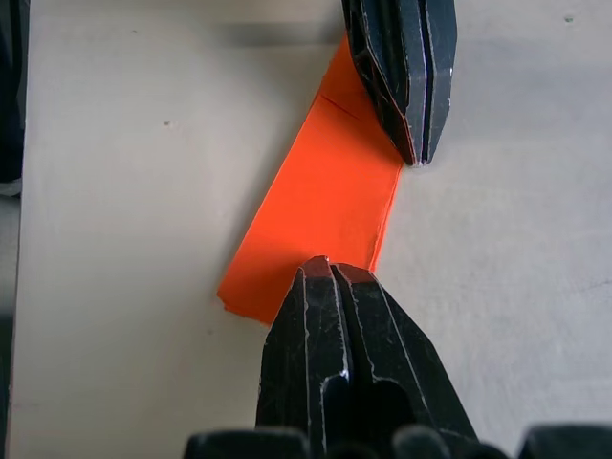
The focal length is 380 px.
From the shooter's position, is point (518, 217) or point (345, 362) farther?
point (518, 217)

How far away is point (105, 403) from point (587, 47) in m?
0.23

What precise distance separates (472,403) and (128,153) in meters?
0.12

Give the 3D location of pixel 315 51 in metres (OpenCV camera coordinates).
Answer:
(0.003, -0.067, 0.144)

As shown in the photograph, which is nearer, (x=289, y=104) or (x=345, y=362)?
(x=345, y=362)

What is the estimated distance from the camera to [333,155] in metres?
0.12

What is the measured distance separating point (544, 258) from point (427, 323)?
0.05 metres

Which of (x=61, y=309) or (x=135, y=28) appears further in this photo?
(x=135, y=28)

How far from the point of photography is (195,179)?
115mm

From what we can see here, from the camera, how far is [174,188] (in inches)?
4.45

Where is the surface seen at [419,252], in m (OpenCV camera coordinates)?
(0.034, 0.008, 0.112)

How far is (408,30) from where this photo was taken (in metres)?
0.11

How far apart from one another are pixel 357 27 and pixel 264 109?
40mm

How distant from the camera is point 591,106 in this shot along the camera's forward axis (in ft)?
0.49

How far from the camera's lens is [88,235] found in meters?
0.10

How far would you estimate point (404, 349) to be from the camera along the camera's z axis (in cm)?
6.5

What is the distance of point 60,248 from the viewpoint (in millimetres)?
101

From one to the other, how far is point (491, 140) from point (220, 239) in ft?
0.33

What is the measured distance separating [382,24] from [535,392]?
0.374 ft

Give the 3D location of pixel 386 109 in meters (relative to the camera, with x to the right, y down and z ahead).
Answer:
(0.027, -0.038, 0.123)

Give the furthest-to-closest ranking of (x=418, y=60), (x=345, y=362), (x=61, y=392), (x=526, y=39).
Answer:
1. (x=526, y=39)
2. (x=418, y=60)
3. (x=61, y=392)
4. (x=345, y=362)

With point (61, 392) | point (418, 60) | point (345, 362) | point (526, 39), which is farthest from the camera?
point (526, 39)

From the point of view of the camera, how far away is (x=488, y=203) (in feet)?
0.41
